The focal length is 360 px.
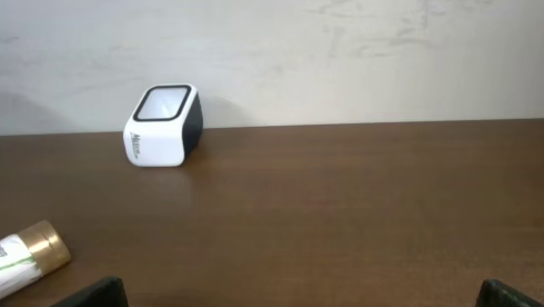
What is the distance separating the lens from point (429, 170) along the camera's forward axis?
0.455 metres

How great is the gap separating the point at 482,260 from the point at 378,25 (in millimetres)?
371

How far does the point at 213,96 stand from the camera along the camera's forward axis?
25.00 inches

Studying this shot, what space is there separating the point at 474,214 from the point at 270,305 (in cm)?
23.8

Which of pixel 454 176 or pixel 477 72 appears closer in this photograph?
pixel 454 176

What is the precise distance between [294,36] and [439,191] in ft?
1.048

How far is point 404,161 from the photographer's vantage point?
1.584 feet

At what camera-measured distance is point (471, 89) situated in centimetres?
55.8

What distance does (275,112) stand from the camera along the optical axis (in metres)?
0.632

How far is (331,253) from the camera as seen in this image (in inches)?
13.55

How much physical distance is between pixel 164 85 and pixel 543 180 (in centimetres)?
55.3

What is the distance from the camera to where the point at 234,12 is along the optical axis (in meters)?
0.565

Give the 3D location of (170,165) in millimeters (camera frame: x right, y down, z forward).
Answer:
(-148, 17, 541)

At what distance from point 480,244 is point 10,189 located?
611mm

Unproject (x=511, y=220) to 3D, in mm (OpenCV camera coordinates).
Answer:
(248, 70, 352)

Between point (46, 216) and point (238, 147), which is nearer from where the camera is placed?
point (46, 216)

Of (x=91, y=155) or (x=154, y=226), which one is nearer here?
(x=154, y=226)

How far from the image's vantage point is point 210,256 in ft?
1.185

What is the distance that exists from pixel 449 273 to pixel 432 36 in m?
0.375

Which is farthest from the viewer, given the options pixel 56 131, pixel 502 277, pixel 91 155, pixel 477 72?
pixel 56 131

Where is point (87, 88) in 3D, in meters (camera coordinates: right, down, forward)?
(-0.326, -0.115, 0.665)

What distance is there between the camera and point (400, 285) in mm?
299

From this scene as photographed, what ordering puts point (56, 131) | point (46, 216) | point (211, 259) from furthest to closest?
point (56, 131)
point (46, 216)
point (211, 259)
